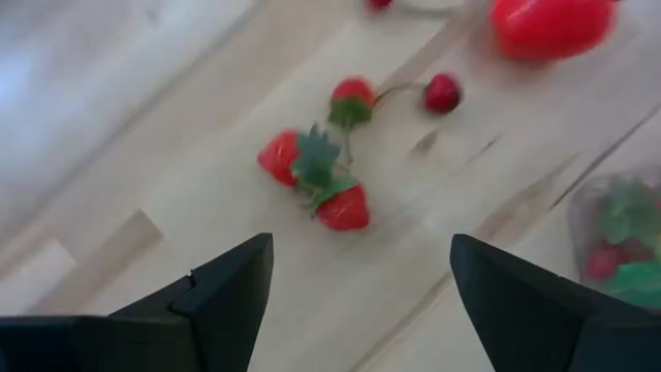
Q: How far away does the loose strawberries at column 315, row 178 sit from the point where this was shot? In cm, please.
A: 19 cm.
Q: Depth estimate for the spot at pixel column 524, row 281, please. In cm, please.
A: 7 cm.
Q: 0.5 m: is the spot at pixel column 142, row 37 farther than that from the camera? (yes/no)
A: No.
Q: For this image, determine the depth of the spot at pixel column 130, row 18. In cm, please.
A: 22 cm.
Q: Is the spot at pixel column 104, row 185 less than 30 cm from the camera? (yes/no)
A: Yes.
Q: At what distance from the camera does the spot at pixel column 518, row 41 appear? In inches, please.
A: 7 in.
